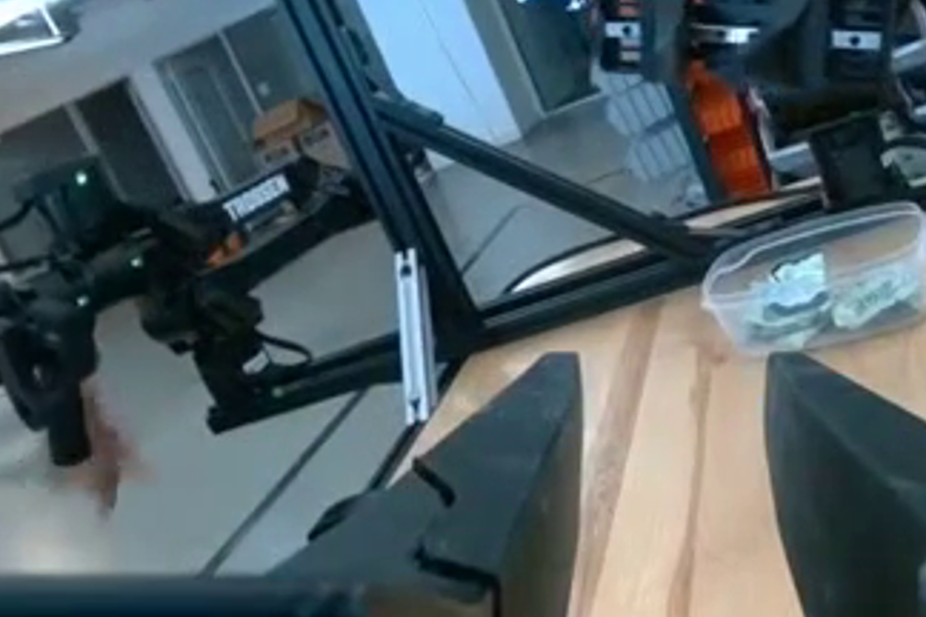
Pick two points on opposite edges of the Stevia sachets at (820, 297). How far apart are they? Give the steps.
Actual size ≈ 9.7 cm
Opposite edges: (753, 314), (912, 276)
Size in the image = √((912 - 753)² + (314 - 276)²) = 163 px
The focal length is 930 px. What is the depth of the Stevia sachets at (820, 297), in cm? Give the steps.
Depth = focal length × actual size / size in the image = 930 × 9.7 / 163 = 55.3 cm
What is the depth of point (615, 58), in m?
0.609
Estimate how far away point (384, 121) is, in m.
0.761
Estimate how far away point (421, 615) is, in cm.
4.2
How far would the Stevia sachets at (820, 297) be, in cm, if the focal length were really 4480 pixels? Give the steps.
Depth = focal length × actual size / size in the image = 4480 × 9.7 / 163 = 266.6 cm
